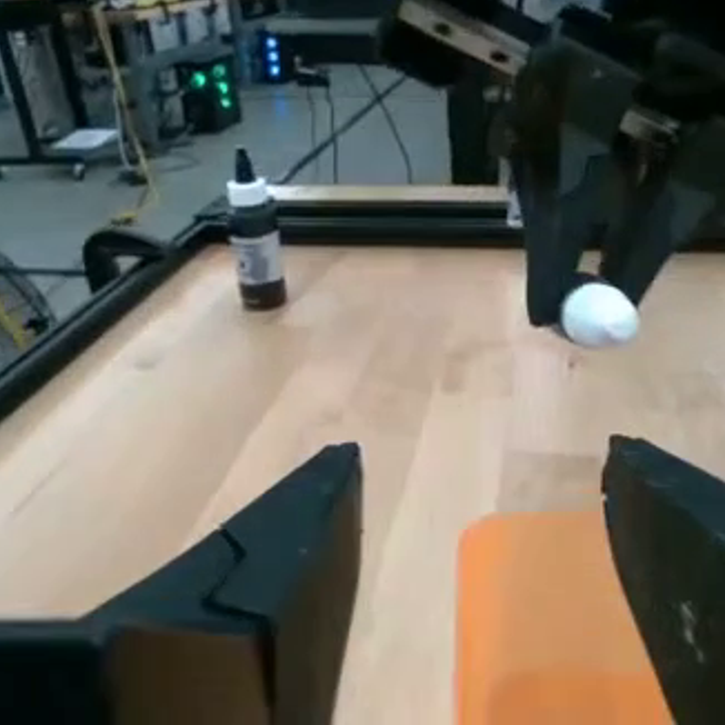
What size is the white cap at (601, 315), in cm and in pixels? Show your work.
Real span ~ 1.9 cm
Edge pixels: (563, 315), (637, 315)
Span in pixels = 637 - 563 = 74 px
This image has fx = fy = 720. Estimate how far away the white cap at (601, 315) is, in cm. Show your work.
Distance from the camera = focal length * real span / span in pixels = 720 * 1.9 / 74 = 18.5 cm
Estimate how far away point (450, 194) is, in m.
0.748
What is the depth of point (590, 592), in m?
0.260
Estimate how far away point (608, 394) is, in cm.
41.8
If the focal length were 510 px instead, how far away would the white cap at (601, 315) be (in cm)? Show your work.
Distance from the camera = focal length * real span / span in pixels = 510 * 1.9 / 74 = 13.1 cm
